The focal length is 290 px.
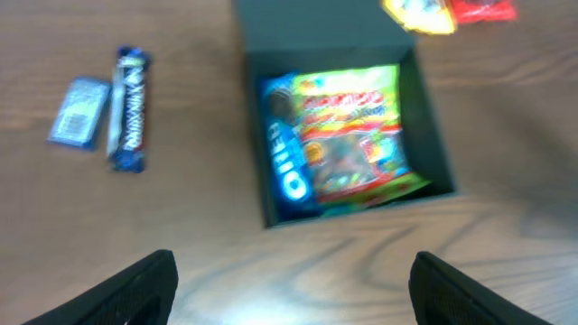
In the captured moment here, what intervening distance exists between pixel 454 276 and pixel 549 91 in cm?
55.2

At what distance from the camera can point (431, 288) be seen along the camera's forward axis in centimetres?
8.1

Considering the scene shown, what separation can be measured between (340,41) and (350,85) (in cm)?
6.8

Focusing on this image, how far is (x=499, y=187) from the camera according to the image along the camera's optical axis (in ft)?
1.32

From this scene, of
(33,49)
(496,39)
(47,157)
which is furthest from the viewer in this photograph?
(496,39)

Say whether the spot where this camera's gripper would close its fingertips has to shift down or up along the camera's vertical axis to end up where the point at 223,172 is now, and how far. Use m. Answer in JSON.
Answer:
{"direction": "up", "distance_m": 0.023}

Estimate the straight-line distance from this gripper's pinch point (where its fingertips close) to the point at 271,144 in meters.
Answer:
0.23

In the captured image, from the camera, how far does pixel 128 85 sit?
325 millimetres

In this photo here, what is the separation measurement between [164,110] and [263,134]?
0.14 meters

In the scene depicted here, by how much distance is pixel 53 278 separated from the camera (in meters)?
0.29

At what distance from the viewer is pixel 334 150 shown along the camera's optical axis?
1.149 ft

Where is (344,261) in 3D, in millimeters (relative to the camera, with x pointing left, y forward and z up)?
(-62, 344, -115)

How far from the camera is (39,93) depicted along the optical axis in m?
0.33

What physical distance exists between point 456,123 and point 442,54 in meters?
0.11

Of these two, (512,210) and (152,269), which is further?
(512,210)

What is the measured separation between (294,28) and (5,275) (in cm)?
38.9

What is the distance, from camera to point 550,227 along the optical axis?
0.40 m

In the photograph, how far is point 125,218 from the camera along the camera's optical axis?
12.43 inches

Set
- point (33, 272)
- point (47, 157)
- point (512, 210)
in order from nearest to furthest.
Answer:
point (33, 272) < point (47, 157) < point (512, 210)

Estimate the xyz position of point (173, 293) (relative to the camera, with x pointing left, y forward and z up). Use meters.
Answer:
(0.039, 0.096, -0.043)

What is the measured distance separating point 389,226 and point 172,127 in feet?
0.95

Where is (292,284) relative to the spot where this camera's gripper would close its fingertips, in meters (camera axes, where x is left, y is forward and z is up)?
(-0.002, 0.233, -0.102)

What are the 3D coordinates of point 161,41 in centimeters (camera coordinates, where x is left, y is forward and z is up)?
(16.6, 37.2, 15.5)

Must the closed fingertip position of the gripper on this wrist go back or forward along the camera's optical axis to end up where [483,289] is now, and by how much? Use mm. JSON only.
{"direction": "back", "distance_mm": 28}

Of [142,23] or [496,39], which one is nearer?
[142,23]

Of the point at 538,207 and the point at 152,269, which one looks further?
the point at 538,207

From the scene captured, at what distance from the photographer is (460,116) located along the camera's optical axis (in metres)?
0.42
